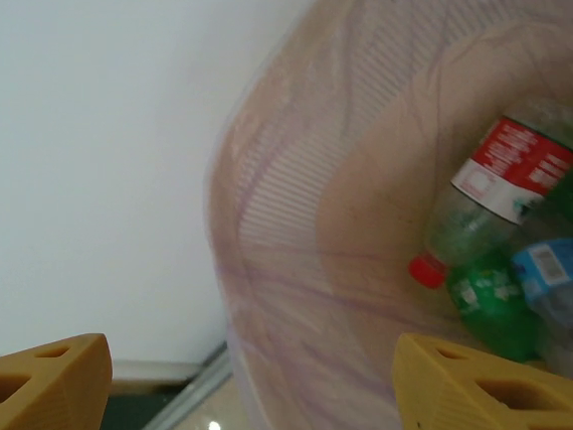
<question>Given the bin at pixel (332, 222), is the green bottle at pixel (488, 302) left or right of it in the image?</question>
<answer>right</answer>
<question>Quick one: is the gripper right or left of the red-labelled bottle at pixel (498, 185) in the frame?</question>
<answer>left</answer>
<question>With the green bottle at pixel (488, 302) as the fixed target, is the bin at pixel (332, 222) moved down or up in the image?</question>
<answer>down</answer>
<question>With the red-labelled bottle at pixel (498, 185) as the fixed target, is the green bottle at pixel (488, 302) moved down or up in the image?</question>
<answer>up</answer>
